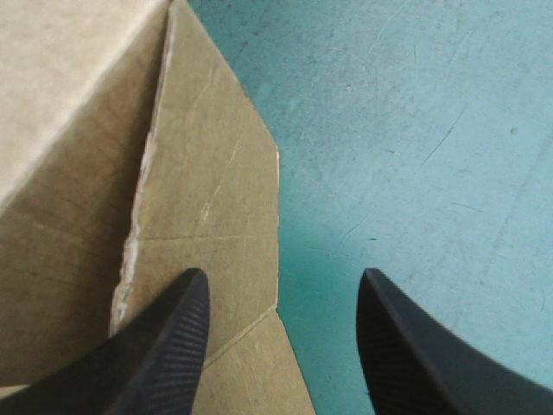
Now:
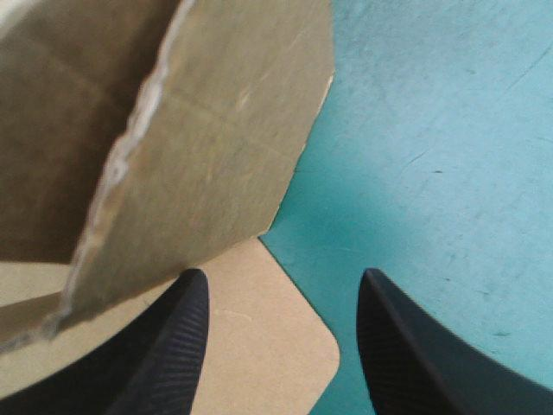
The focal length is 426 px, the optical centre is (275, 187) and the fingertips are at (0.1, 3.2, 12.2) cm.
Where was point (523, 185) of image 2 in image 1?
[445, 245]
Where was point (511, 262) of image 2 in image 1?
[444, 316]
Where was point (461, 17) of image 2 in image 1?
[378, 107]
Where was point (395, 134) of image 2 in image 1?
[333, 208]
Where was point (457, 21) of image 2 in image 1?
[375, 110]
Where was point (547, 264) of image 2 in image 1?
[474, 315]
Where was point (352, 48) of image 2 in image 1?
[290, 138]
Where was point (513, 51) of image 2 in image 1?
[423, 132]
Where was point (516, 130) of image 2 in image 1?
[433, 198]
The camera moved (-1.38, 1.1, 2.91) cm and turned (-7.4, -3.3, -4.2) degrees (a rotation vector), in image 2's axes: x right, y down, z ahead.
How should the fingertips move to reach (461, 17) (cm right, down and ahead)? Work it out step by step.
In image 1: (378, 107)
Lens distortion: small
With the camera's turn undone = (378, 107) rotated by (7.4, 3.3, 4.2) degrees = (416, 56)
Parallax in x = 416 - 461 = -45 px
Pixels from centre = 416 - 275 = 141 px
Depth = (focal length * move right - pixels from centre * move ahead) / parallax = (426 * (-1.38) - 141 * 2.91) / (-45) = (-587.88 - 410.31) / (-45) = -998.19 / (-45) = 22.2 cm
Right of the camera = (x - centre x) * depth / focal length = (461 - 275) * 22.2 / 426 = 9.7 cm
Down from the camera = (y - centre y) * depth / focal length = (17 - 187) * 22.2 / 426 = -8.9 cm
From the fingertips = (right, down, depth) - fingertips = (9.7, -8.9, 22.2) - (0.1, 3.2, 12.2) = (9.6, -12.1, 10.0) cm
Between the fingers? no
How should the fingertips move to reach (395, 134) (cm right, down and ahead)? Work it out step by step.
In image 1: (333, 208)
Lens distortion: small
With the camera's turn undone = (333, 208) rotated by (7.4, 3.3, 4.2) degrees = (359, 158)
Parallax in x = 359 - 395 = -36 px
Pixels from centre = 359 - 275 = 84 px
Depth = (focal length * move right - pixels from centre * move ahead) / parallax = (426 * (-1.38) - 84 * 2.91) / (-36) = (-587.88 - 244.44) / (-36) = -832.32 / (-36) = 23.1 cm
Right of the camera = (x - centre x) * depth / focal length = (395 - 275) * 23.1 / 426 = 6.5 cm
Down from the camera = (y - centre y) * depth / focal length = (134 - 187) * 23.1 / 426 = -2.9 cm
From the fingertips = (right, down, depth) - fingertips = (6.5, -2.9, 23.1) - (0.1, 3.2, 12.2) = (6.4, -6.1, 10.9) cm
Between the fingers? no
